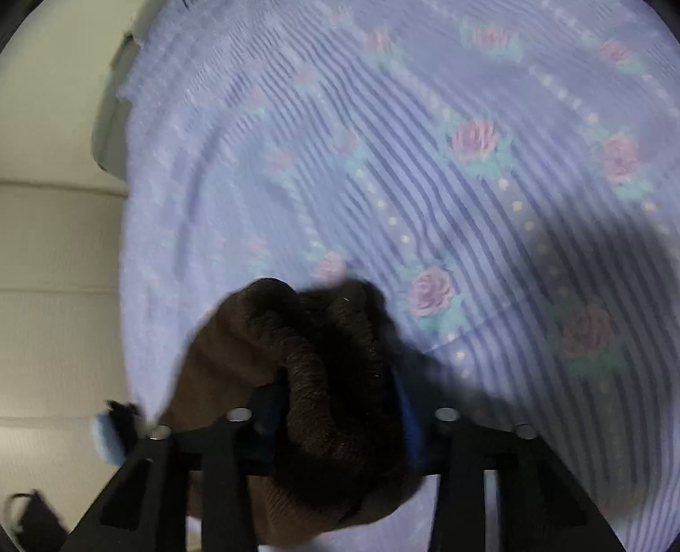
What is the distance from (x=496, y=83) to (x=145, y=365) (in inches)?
24.31

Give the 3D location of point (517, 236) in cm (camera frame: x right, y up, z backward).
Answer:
(5.8, 1.4, -7.8)

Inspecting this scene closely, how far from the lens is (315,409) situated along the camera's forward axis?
82mm

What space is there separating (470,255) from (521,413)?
58mm

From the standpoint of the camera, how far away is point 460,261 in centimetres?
9.1

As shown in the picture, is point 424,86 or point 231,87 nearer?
point 424,86

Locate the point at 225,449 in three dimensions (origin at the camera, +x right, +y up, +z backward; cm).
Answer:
(-3.0, -4.5, -5.8)

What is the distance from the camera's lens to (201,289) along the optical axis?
0.758 feet

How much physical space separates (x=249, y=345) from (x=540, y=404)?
4.31 inches

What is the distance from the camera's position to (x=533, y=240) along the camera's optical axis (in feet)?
0.243

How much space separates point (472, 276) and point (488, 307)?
0.040 ft

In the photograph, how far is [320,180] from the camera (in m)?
0.138

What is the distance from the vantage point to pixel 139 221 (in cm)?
50.2

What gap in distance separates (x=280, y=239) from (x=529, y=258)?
0.126 meters

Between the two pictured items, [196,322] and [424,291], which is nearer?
[424,291]

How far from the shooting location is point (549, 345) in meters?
0.068

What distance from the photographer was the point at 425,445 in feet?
0.206

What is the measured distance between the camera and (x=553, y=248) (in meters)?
0.069

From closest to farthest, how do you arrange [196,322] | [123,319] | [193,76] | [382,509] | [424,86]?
[382,509], [424,86], [196,322], [193,76], [123,319]

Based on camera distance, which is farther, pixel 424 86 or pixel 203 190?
pixel 203 190

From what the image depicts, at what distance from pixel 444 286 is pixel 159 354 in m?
0.401

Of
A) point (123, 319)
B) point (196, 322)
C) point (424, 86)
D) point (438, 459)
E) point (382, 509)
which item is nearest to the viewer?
point (438, 459)

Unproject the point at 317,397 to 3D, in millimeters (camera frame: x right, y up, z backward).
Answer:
(-7, -39, -84)
